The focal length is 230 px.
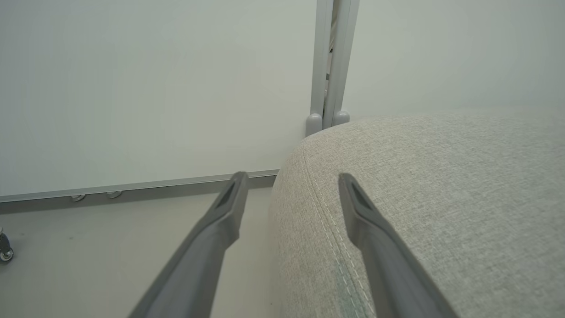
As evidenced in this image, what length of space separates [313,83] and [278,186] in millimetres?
331

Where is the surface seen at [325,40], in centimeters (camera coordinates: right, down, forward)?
(8.7, -23.9, 47.0)

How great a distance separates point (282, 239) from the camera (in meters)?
0.202

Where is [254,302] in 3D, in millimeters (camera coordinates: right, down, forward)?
(-55, 276, 408)

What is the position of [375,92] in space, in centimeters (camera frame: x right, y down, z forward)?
(22.2, -15.7, 54.2)

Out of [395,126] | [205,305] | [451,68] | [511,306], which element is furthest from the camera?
[451,68]

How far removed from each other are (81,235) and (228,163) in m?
0.398

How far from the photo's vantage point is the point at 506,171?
159 mm

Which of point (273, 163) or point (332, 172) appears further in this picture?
point (273, 163)

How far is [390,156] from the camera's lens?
0.192m

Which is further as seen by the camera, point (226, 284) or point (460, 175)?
point (226, 284)

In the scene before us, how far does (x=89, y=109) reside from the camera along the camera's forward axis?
48.2 cm

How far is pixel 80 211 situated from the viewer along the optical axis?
587 mm

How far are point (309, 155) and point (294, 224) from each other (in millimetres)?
76

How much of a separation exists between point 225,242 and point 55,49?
572mm

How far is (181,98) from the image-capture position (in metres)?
0.495

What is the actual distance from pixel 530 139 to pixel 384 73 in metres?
0.366

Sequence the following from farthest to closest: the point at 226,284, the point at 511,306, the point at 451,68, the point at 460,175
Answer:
the point at 451,68 → the point at 226,284 → the point at 460,175 → the point at 511,306

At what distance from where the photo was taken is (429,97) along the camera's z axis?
56.4cm

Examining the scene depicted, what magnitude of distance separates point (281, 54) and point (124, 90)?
0.331 meters

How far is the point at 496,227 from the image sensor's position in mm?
121

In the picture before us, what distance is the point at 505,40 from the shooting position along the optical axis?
50.4cm

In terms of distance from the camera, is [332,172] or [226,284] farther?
[226,284]
